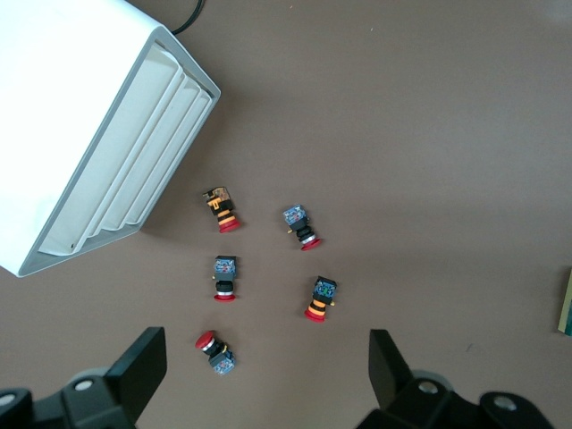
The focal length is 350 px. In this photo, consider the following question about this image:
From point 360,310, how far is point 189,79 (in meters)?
0.48

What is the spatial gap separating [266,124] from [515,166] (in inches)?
17.46

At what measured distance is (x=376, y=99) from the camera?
0.59 metres

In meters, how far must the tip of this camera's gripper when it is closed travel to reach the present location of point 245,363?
0.54

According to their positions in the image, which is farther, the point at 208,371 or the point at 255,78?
the point at 208,371

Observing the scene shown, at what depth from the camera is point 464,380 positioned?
0.66 metres

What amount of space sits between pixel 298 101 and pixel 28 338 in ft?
2.18

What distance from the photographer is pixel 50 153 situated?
0.32m

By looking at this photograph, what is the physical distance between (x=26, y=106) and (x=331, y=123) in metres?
0.42

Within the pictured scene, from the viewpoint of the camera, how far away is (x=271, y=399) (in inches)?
26.14

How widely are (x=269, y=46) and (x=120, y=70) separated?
0.33 metres

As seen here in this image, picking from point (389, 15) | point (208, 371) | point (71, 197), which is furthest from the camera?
point (208, 371)

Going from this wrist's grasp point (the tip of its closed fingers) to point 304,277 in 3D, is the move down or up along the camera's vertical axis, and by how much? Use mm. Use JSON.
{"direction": "down", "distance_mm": 45}

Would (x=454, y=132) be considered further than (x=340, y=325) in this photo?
No

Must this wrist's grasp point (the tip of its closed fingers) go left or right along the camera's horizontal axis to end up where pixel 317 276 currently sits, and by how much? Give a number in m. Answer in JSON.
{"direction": "right", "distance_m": 0.063}

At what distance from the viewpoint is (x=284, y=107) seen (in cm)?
59.2

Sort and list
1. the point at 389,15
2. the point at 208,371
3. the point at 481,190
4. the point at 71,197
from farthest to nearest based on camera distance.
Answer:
the point at 208,371, the point at 481,190, the point at 389,15, the point at 71,197

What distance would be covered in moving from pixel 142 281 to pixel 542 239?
73.3 cm

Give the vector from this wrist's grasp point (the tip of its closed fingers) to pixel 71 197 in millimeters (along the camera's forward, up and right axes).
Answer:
(187, 84, -212)

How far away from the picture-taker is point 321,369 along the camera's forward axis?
2.153 ft

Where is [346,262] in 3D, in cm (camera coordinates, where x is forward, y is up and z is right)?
(62.8, -8.0, 10.4)

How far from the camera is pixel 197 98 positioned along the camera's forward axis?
1.725 ft

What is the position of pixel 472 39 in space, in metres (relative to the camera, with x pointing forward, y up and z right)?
(0.578, 0.301, 0.309)

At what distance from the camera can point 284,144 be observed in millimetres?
600

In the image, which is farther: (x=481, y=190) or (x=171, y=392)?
(x=171, y=392)

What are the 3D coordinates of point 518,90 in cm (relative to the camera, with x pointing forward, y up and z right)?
(59.0, 21.9, 39.5)

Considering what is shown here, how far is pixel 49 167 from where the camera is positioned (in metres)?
0.32
